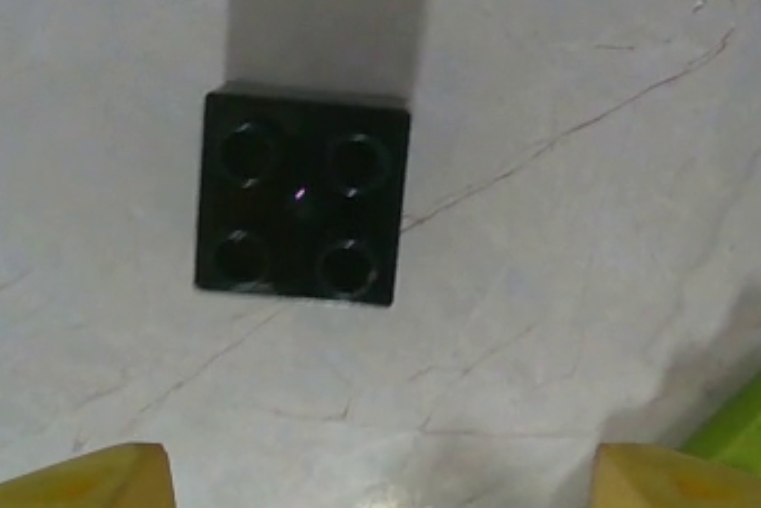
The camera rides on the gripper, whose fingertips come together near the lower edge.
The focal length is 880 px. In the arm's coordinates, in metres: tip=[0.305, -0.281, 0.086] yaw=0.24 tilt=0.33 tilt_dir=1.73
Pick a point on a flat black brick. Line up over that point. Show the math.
Flat black brick: pixel (305, 195)
Spot straight below the gripper: (366, 310)
Error right in the image ≈ -0.009 m
Error up in the image ≈ 0.025 m
Image right, in the arm's axes = (cos(yaw), sin(yaw)) = (cos(0.24), sin(0.24)) = (0.971, 0.238)
Image up, in the arm's axes = (-sin(yaw), cos(yaw)) = (-0.238, 0.971)
Move = error right * image right + error up * image up = -0.009 * (0.971, 0.238) + 0.025 * (-0.238, 0.971) = (-0.015, 0.022) m
Target = tip + move = (0.305, -0.281) + (-0.015, 0.022) = (0.290, -0.259) m
Length of the move = sqrt((-0.015)^2 + 0.022^2) = 0.027 m
Already lined up (within 0.02 m)? 0.027 >= 0.02, so no
